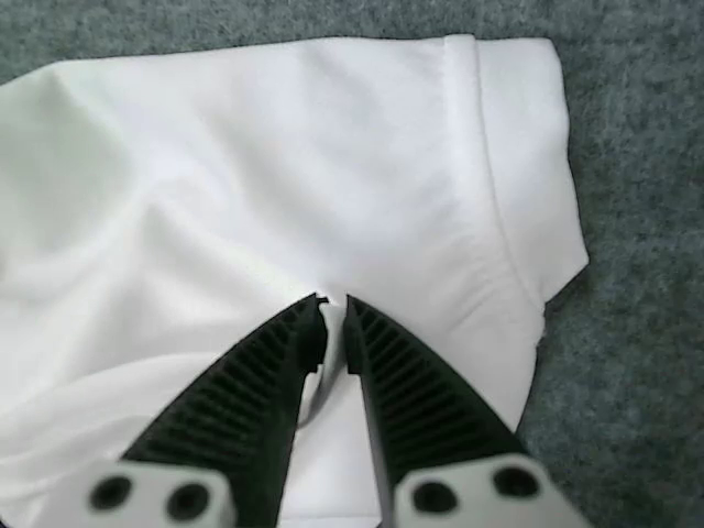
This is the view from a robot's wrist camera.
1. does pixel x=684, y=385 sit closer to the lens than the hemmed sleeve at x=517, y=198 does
no
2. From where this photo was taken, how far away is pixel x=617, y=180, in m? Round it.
approx. 0.17 m
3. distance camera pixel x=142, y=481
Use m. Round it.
approx. 0.08 m
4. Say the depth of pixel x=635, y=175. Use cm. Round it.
approx. 17 cm
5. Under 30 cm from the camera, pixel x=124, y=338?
yes
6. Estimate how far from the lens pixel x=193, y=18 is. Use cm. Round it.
approx. 17 cm
